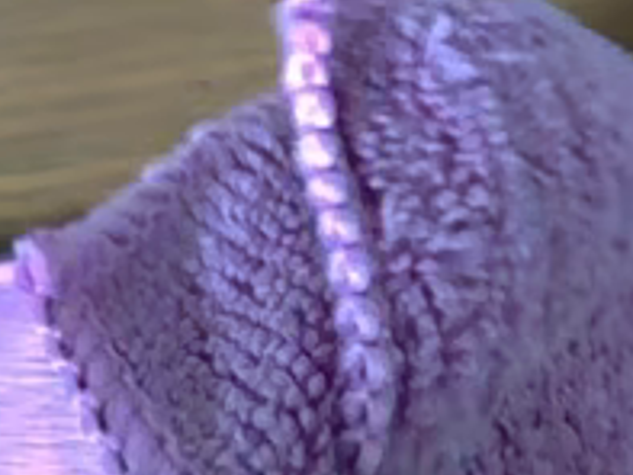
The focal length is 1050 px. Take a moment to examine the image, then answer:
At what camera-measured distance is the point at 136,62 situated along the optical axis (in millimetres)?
239

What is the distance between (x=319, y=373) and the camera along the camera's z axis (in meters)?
0.083

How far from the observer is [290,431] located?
0.080 meters

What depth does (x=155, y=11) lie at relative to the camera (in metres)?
0.240

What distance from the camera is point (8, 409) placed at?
230 mm

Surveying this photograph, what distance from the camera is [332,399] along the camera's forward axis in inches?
3.25

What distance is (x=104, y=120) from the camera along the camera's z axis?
0.239 m

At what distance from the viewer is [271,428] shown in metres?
0.080
